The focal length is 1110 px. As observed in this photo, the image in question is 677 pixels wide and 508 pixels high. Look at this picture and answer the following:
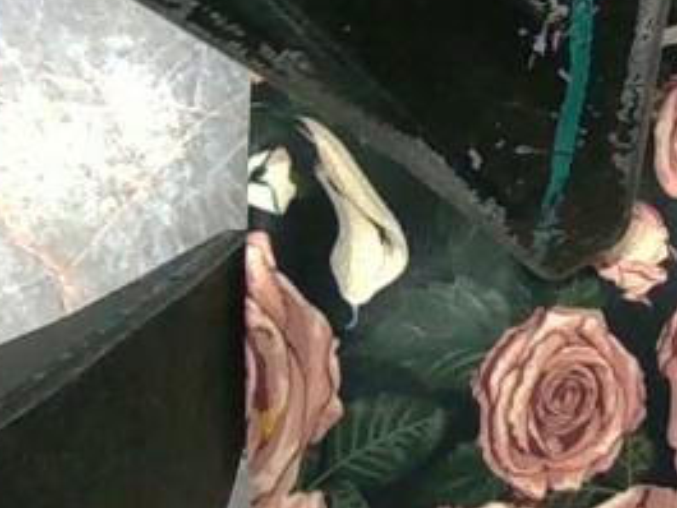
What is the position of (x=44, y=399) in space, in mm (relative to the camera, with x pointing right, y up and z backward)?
(-23, -11, -98)

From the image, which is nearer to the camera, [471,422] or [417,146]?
[417,146]

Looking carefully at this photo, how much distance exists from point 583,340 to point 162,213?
83 millimetres

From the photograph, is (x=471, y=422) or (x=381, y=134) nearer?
(x=381, y=134)

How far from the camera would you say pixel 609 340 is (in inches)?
5.29

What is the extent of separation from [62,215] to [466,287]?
0.266 ft

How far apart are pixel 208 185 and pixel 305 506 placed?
6.8 centimetres

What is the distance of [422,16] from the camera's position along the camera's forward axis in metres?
0.106

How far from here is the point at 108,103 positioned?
0.637ft

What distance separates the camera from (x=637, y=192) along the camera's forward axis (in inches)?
5.29

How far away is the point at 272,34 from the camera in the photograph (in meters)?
0.105

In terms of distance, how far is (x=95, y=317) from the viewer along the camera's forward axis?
0.117 metres

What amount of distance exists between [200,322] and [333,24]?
41 millimetres

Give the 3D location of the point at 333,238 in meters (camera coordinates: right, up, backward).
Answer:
(0.000, 0.002, -0.140)

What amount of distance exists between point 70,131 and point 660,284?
10.5 cm

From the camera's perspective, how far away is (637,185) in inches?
5.29

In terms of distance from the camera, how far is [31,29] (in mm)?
195

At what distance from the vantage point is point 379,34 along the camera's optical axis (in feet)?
0.351

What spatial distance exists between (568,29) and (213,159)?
0.318ft

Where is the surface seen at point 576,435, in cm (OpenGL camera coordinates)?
(2.9, -2.2, -13.6)
